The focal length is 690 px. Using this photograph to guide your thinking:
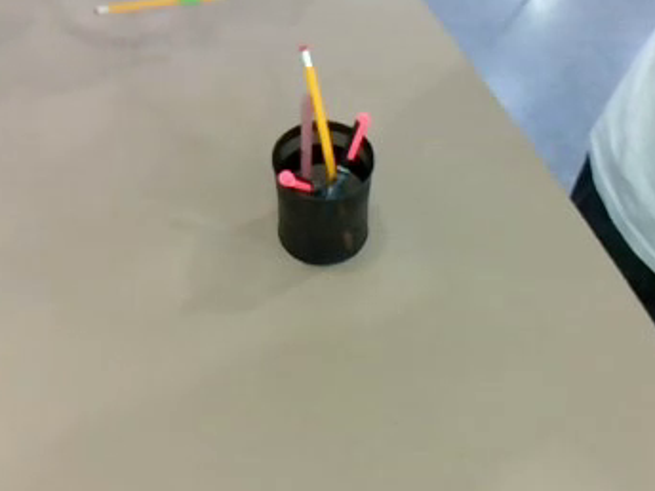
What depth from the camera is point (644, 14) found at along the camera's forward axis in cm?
235.5

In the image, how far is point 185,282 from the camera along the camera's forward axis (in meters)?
0.60

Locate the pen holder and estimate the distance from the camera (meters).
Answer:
(324,200), 0.537 meters

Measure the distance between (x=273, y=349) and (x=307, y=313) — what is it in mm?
44

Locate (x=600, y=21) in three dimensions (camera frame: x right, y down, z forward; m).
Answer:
(0.972, -0.842, 2.309)

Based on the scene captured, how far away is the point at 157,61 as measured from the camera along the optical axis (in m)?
0.76

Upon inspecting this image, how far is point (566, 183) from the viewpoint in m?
1.86

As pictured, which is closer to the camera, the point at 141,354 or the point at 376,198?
the point at 141,354

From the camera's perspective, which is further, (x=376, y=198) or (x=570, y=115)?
(x=570, y=115)

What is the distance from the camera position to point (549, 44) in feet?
7.27

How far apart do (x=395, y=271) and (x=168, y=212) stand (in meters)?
0.22

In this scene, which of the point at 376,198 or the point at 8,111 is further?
the point at 8,111

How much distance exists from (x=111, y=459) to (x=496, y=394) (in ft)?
1.03

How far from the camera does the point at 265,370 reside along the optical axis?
1.823 feet

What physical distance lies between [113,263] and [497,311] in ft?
1.14

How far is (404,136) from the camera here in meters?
0.70

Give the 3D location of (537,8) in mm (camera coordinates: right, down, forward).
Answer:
(736, -873, 2328)

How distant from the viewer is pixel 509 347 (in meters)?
0.57
